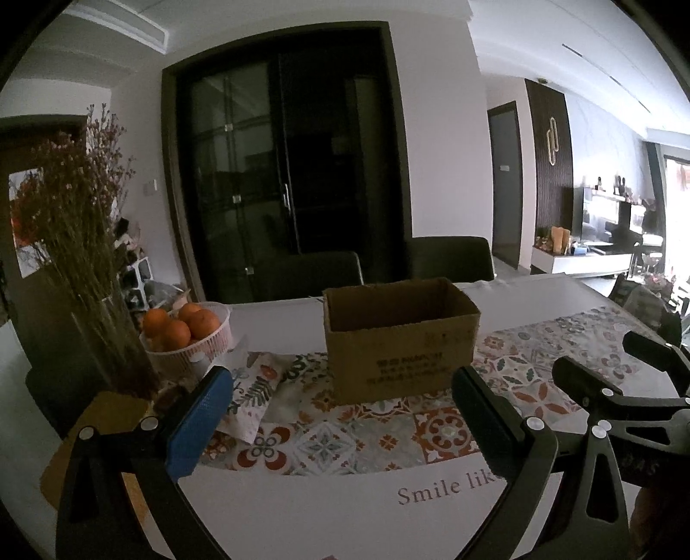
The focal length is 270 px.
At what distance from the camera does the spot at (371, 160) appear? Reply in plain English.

Looks like 158 centimetres.

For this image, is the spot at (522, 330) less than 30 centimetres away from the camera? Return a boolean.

false

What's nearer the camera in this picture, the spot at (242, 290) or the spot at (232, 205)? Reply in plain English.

The spot at (232, 205), I think.

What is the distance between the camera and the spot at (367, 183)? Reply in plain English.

It's roughly 163 centimetres from the lens.

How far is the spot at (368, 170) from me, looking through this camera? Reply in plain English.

About 160 centimetres.

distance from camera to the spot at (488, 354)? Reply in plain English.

That's 48 centimetres.

